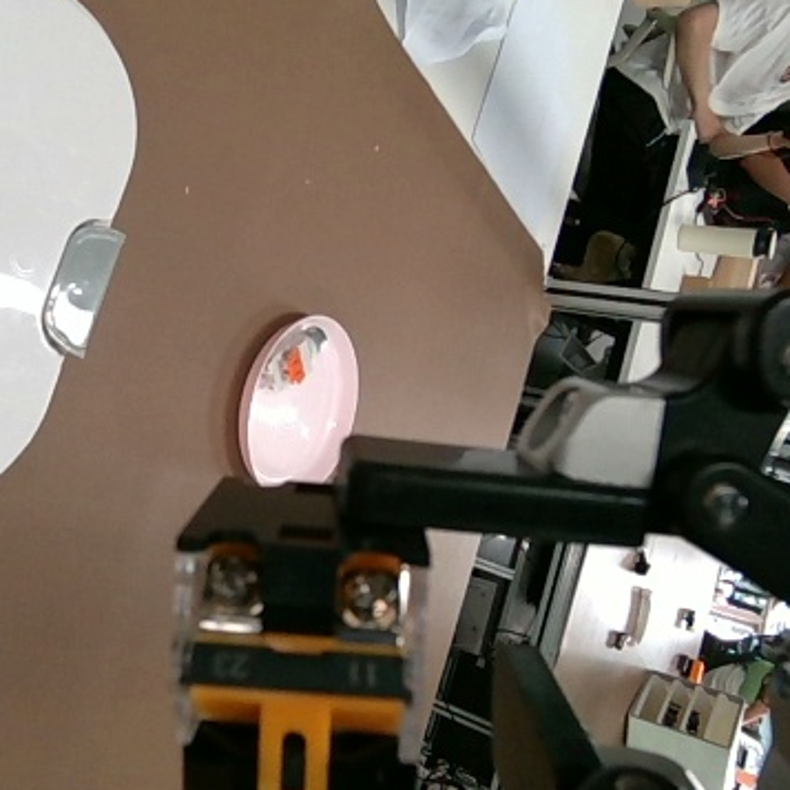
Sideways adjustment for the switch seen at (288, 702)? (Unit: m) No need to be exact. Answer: 0.01 right
